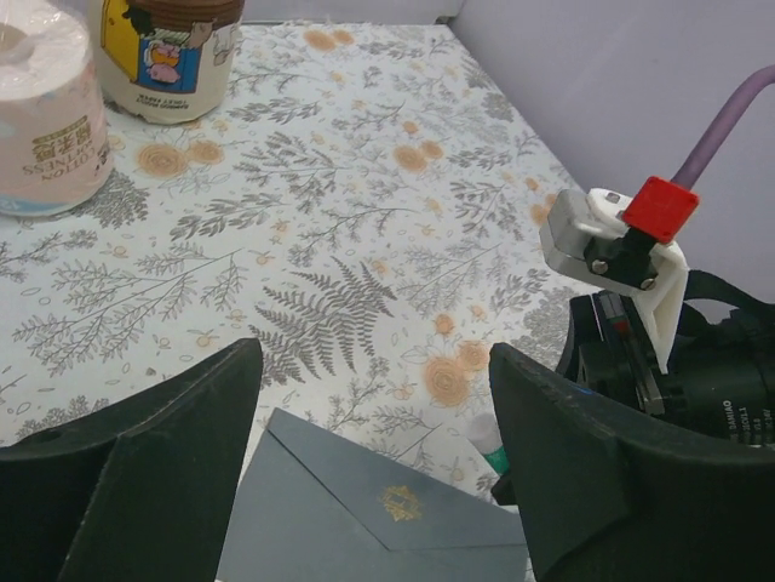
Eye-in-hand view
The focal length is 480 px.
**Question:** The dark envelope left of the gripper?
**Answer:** Yes

